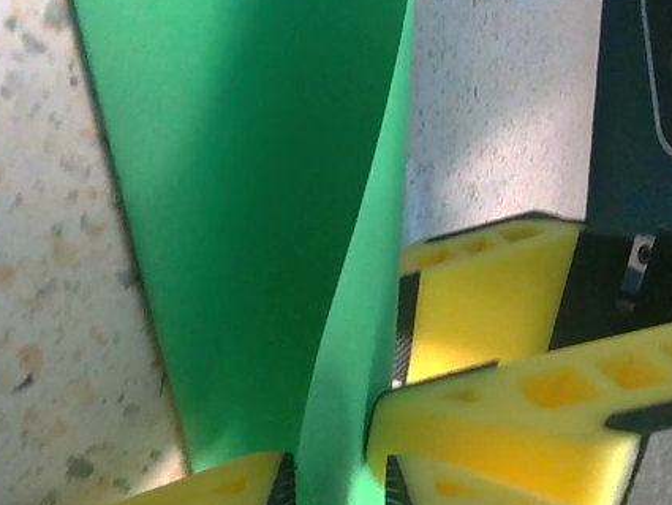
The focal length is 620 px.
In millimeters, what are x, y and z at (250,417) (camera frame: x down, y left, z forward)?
(27, 14, 100)

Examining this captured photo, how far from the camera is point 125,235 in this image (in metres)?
0.086

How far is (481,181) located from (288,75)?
16.1 cm

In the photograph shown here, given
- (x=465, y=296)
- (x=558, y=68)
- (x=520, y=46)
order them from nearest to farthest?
1. (x=465, y=296)
2. (x=520, y=46)
3. (x=558, y=68)

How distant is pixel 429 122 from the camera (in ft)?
0.618

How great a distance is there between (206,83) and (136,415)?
1.98 inches

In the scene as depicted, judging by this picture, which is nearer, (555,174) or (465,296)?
(465,296)

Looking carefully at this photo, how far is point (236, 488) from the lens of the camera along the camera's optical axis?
7.6cm

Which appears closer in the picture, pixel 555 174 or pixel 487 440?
pixel 487 440

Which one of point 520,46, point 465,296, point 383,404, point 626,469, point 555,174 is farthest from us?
point 555,174

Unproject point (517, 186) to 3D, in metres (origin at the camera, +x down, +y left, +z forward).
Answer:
(-0.033, -0.091, 0.309)

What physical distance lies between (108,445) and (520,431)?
0.192ft

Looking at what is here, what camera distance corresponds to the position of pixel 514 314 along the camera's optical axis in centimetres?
15.4

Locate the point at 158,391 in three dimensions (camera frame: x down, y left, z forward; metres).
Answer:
(0.022, 0.028, 0.095)

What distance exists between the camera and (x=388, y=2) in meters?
0.101

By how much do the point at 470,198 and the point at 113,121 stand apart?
17.6cm

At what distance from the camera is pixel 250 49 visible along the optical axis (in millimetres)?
96

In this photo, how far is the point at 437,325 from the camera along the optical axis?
149mm

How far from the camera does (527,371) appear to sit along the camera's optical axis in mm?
100

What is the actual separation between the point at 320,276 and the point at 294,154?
2.0 cm

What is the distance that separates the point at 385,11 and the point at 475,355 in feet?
0.291

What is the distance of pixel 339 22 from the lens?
10.1cm

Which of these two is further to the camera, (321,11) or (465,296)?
(465,296)
